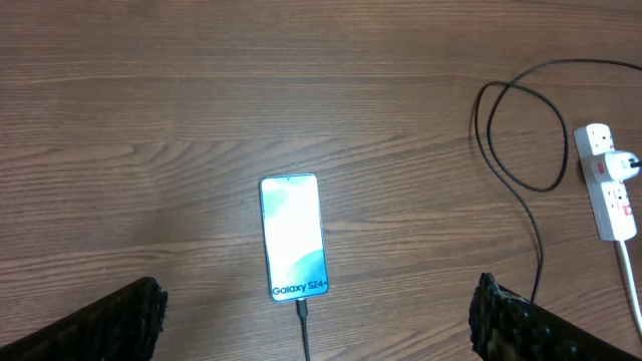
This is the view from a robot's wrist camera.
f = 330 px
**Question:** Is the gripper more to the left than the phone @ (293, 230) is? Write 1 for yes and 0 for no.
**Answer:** 0

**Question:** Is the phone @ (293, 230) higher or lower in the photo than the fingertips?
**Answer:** In the photo, the phone @ (293, 230) appears higher than the fingertips.

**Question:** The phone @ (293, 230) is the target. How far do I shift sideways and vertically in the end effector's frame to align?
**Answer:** It's 37 mm left and 171 mm down.

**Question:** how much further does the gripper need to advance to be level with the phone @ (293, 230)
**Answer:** 282 mm ahead.

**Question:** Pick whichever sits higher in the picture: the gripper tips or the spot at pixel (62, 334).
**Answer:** In the picture, the gripper tips appear higher than the spot at pixel (62, 334).

